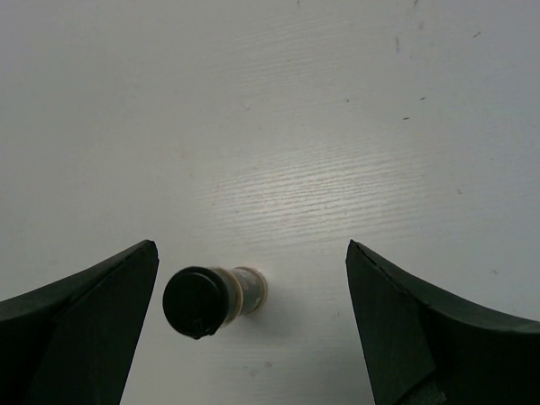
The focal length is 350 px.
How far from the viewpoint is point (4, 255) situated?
14.30 inches

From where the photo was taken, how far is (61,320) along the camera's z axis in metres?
0.079

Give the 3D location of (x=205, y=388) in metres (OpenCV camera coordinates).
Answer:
(-0.055, 0.159, 0.296)

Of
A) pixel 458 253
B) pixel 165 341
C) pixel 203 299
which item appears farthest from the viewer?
pixel 165 341

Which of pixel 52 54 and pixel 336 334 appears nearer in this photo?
pixel 336 334

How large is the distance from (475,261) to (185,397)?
0.264m

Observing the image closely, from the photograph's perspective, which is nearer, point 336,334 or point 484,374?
point 484,374

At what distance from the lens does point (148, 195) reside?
338 mm

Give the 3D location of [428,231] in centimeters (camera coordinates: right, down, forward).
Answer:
(12.6, 2.3, 28.0)

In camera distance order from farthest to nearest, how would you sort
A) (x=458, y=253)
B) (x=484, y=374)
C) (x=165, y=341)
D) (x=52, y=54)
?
(x=52, y=54) > (x=165, y=341) > (x=458, y=253) > (x=484, y=374)

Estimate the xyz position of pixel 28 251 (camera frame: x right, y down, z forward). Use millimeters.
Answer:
(-250, 50, 358)

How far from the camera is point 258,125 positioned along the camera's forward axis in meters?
0.326

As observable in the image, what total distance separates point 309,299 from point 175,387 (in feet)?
0.464

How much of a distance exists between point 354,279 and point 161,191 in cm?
24.4

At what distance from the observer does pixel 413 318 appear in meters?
0.083

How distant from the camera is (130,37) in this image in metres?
0.373

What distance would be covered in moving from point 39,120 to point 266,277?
0.304m

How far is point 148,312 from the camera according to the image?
0.319 m

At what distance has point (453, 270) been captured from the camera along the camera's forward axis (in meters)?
0.271

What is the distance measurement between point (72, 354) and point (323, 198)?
241mm

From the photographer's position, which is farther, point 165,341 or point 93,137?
point 93,137

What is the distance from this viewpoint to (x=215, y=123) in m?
0.335

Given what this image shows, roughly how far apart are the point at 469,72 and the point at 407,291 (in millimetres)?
273
